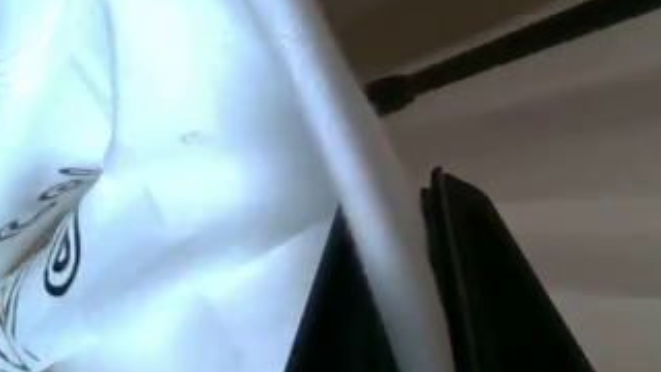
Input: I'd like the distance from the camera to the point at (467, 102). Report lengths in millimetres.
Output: 892 mm
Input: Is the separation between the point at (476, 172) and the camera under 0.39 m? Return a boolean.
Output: False
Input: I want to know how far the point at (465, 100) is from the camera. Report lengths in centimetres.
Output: 89 cm
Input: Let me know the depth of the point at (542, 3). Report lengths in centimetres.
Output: 69 cm
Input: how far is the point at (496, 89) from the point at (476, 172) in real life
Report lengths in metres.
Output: 0.14 m
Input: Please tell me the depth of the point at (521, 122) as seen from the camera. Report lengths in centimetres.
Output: 83 cm
